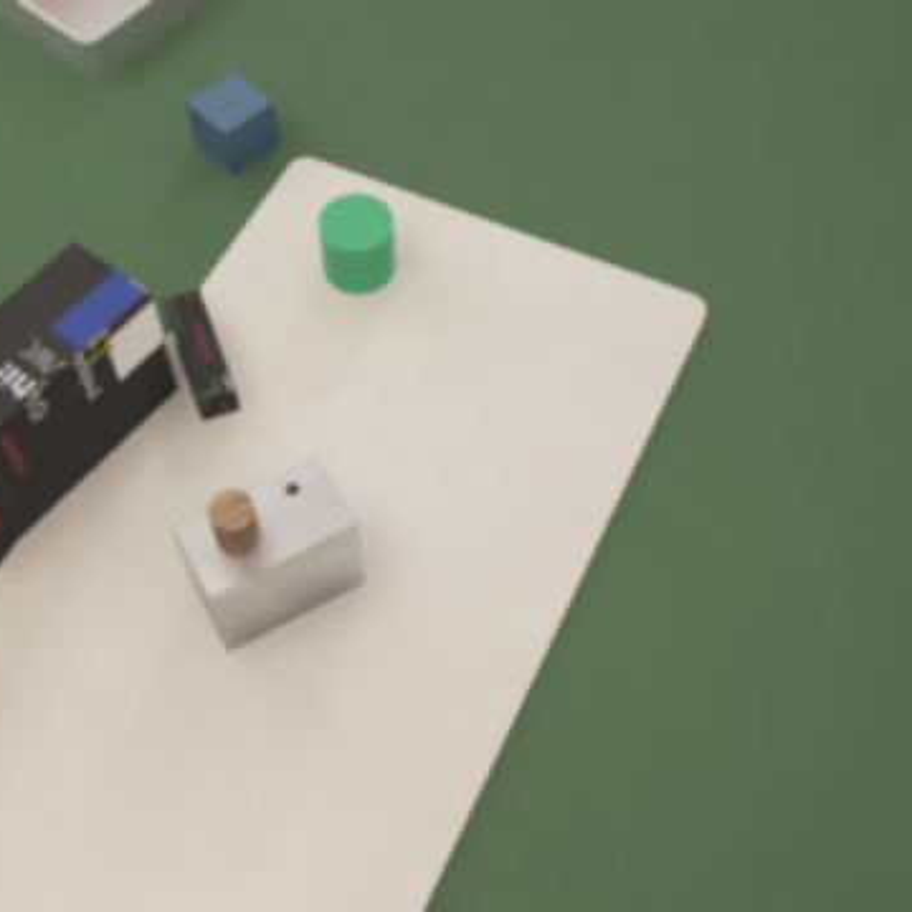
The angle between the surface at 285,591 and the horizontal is 90°.
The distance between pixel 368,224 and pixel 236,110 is 10.8 cm.
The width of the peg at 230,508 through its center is 1.8 cm.
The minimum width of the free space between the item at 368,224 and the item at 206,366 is 6.2 cm.
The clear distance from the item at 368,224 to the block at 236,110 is 7.5 cm.
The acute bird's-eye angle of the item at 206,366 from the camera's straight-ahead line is 22°.
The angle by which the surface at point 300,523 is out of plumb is 90°.
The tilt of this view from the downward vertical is 31°.
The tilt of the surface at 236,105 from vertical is 89°.
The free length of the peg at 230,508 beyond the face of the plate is 2.3 cm.
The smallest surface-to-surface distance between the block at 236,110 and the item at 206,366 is 9.0 cm.
